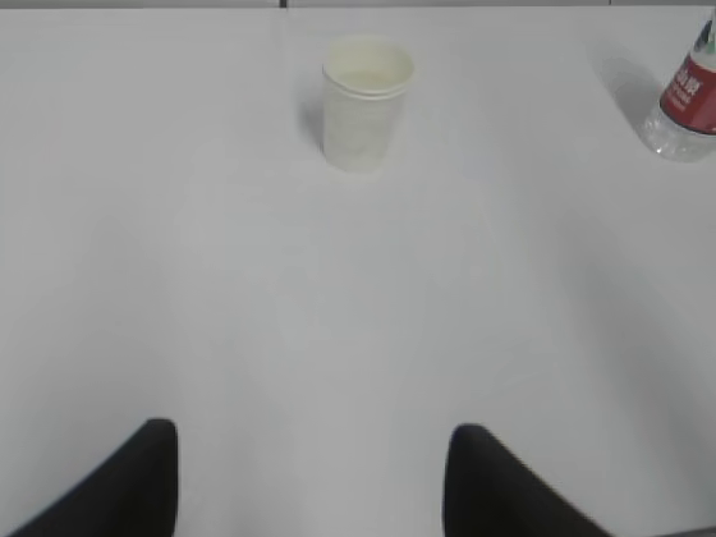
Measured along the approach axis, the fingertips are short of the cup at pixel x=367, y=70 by 43.1 cm.
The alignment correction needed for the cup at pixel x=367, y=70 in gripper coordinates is 4.3 cm right and 5.2 cm up.
